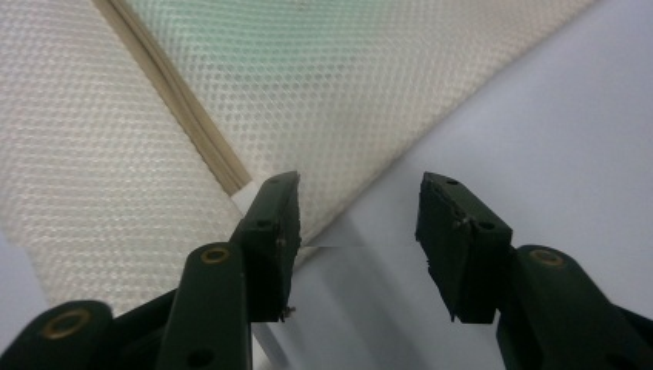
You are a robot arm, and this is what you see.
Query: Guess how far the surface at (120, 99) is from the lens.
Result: 0.155 m
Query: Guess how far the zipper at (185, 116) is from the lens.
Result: 0.152 m
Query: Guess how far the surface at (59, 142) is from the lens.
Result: 0.147 m
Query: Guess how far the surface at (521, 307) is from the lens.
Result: 0.065 m
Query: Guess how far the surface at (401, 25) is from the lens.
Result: 0.172 m
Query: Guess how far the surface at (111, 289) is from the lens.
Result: 0.109 m
